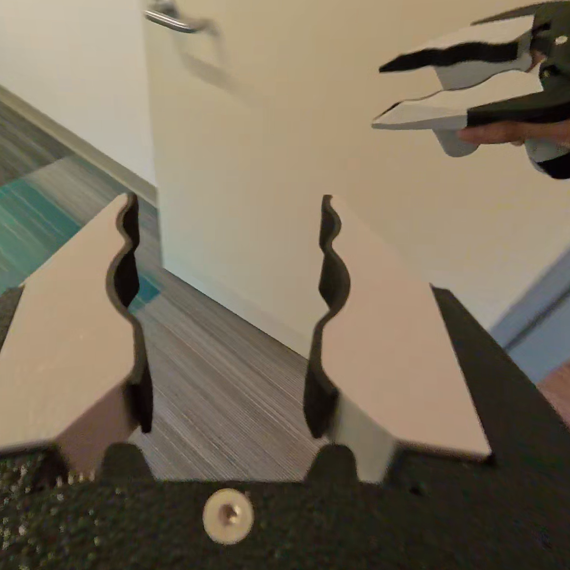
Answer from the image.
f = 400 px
Input: Say the depth of the spot at pixel x=375, y=421. A rough figure will do.
Output: approx. 7 cm
Input: Which is farther away in this picture, the spot at pixel x=286, y=108 or the spot at pixel x=563, y=194?
Output: the spot at pixel x=286, y=108
Input: Is the spot at pixel x=533, y=71 more distant from the camera than 39 cm? Write 1 for yes and 0 for no.
Output: 0
Input: Is it more than 60 cm from the camera to the spot at pixel x=189, y=193? Write 1 for yes and 0 for no.
Output: 1
Input: the spot at pixel x=249, y=127 further from lens than the spot at pixel x=302, y=291
Write 1 for yes and 0 for no.
Output: 0
